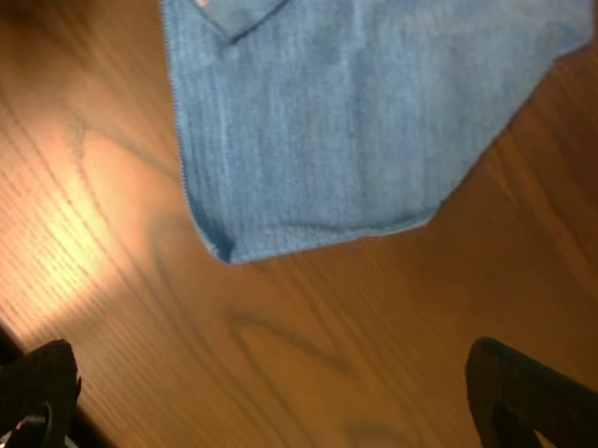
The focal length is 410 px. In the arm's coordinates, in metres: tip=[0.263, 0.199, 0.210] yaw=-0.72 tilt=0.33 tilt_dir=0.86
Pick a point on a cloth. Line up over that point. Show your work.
Cloth: pixel (348, 97)
Going straight down, the gripper lands at: (268, 240)
Error right in the picture: about 0.058 m
Error up in the picture: about 0.107 m
Picture right, in the arm's axes = (cos(yaw), sin(yaw)) = (cos(-0.72), sin(-0.72)) = (0.752, -0.659)
Picture up, in the arm's axes = (-sin(yaw), cos(yaw)) = (0.659, 0.752)
Move = error right * picture right + error up * picture up = 0.058 * (0.752, -0.659) + 0.107 * (0.659, 0.752) = (0.114, 0.042) m
Target = tip + move = (0.263, 0.199) + (0.114, 0.042) = (0.377, 0.241) m
Distance to move = sqrt(0.114^2 + 0.042^2) = 0.121 m
Lined up before the move (within 0.02 m)? 0.121 >= 0.02, so no
